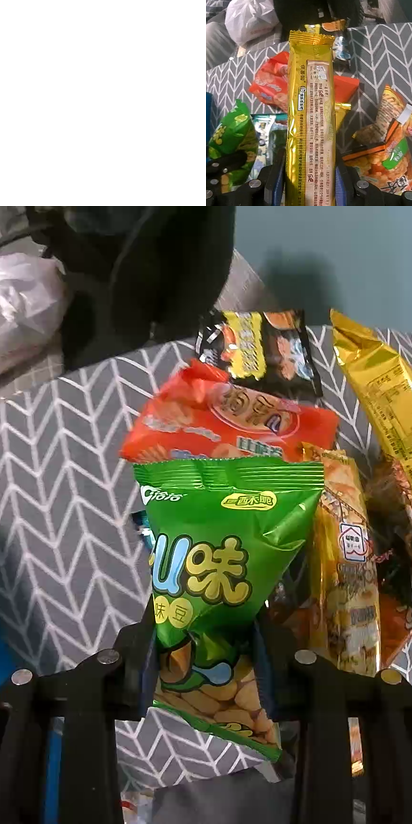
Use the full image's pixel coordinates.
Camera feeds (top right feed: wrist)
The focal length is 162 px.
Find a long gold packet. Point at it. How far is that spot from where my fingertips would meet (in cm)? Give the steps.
Where the fingertips would meet: pixel (309, 158), depth ≈ 12.9 cm
Long gold packet: pixel (312, 143), depth ≈ 9.8 cm
Forward = object depth - fingertip depth = 9.8 - 12.9 = -3.1 cm
Right of the fingertips ≈ 0.2 cm
Down from the fingertips ≈ -1.8 cm
Distance = √(forward² + right² + down²) = √((-3.1)² + 0.2² + (-1.8)²) = 3.6 cm
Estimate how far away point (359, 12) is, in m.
0.48
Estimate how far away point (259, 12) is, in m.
0.47
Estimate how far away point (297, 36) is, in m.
0.13
